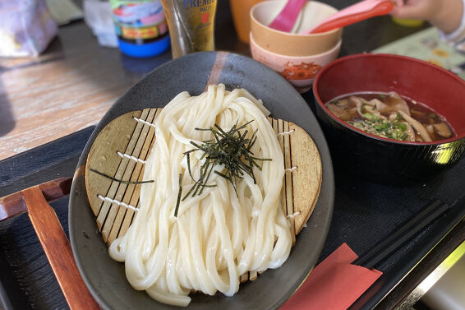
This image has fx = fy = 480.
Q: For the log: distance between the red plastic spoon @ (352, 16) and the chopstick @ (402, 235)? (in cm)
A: 23.5 centimeters
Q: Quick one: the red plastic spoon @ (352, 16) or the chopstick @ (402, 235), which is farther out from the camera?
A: The red plastic spoon
